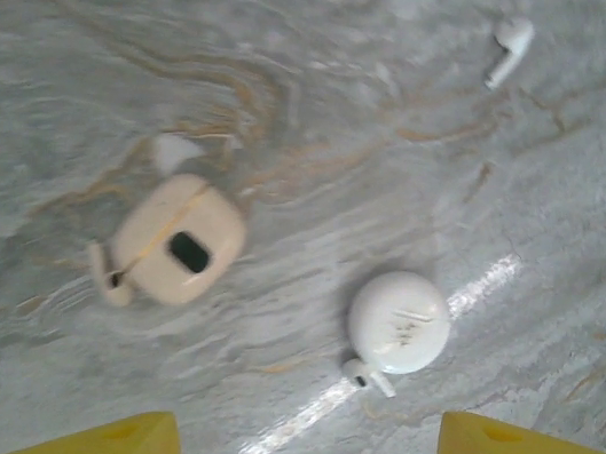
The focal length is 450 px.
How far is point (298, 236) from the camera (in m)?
0.22
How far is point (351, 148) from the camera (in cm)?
21.4
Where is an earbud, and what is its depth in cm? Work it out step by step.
Pixel: (514, 33)
Edge pixels: (488, 86), (522, 18)
Size in the image = sqrt((522 - 488)^2 + (86 - 18)^2) = 76 px
Real size: about 3.4 cm
Distance = focal length * real size / size in the image = 450 * 3.4 / 76 = 20.1 cm
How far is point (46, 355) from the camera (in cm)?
20.5
